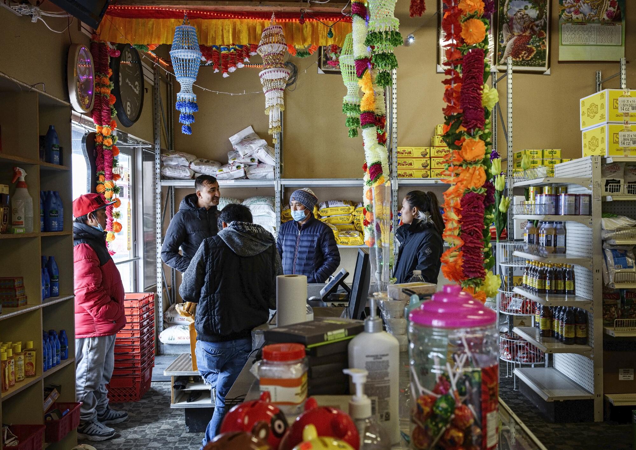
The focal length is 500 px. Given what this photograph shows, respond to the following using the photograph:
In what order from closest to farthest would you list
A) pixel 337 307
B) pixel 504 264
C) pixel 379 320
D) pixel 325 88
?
pixel 379 320, pixel 337 307, pixel 504 264, pixel 325 88

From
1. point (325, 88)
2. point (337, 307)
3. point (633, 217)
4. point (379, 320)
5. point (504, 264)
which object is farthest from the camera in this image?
point (325, 88)

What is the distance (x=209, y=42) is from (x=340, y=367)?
3833mm

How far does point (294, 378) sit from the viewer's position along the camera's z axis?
1.10m

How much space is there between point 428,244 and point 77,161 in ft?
10.3

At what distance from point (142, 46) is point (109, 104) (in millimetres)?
702

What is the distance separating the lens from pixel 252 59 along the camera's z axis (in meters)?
6.12

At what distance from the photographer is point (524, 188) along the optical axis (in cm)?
607

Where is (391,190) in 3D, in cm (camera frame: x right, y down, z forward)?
(82, -38, 552)

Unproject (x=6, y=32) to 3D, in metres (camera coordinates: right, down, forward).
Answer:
(-1.86, -1.15, 2.99)

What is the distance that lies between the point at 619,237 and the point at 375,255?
2.17m

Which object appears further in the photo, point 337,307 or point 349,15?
point 349,15

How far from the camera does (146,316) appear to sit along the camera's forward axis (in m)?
4.81

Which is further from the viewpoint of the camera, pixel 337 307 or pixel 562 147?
pixel 562 147

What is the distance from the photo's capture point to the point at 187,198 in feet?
15.5

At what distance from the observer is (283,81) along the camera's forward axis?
406 centimetres

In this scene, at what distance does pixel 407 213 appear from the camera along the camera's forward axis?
369 cm

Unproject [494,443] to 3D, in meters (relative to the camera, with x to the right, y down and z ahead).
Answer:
(0.39, 0.48, 1.10)

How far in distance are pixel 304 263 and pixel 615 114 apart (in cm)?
285

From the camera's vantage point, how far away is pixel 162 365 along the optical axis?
17.9 feet

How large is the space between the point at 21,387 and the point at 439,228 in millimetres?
2834

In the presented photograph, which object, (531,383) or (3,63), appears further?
(531,383)

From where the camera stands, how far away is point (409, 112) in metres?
6.20
